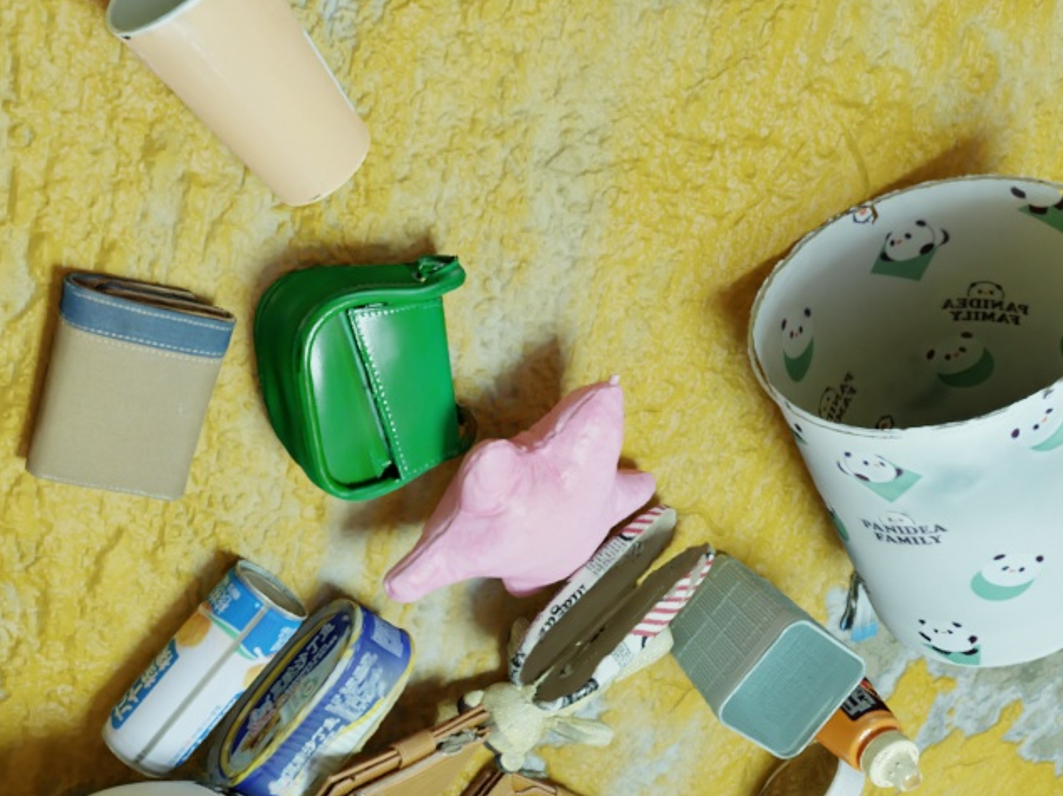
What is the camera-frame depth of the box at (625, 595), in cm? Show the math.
Opposite edges: (703, 544), (541, 706)
Physical size across the view ≈ 15.0 cm
Apparent size = √((703 - 541)² + (706 - 544)²) = 229 px
Focal length ≈ 1540 px
Distance from the camera = focal length · physical size / apparent size = 1540 · 15.0 / 229 = 100.9 cm
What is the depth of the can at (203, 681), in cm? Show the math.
Opposite edges: (279, 581), (125, 764)
Physical size across the view ≈ 14.4 cm
Apparent size = √((279 - 125)² + (764 - 581)²) = 239 px
Distance from the camera = focal length · physical size / apparent size = 1540 · 14.4 / 239 = 92.8 cm
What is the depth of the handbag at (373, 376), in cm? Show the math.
Opposite edges: (361, 265), (361, 500)
Physical size across the view ≈ 13.4 cm
Apparent size = 500 - 265 = 235 px
Distance from the camera = focal length · physical size / apparent size = 1540 · 13.4 / 235 = 87.8 cm
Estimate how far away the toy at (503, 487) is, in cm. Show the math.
Opposite edges: (383, 583), (621, 455)
Physical size across the view ≈ 16.5 cm
Apparent size = √((621 - 383)² + (583 - 455)²) = 270 px
Distance from the camera = focal length · physical size / apparent size = 1540 · 16.5 / 270 = 94.1 cm
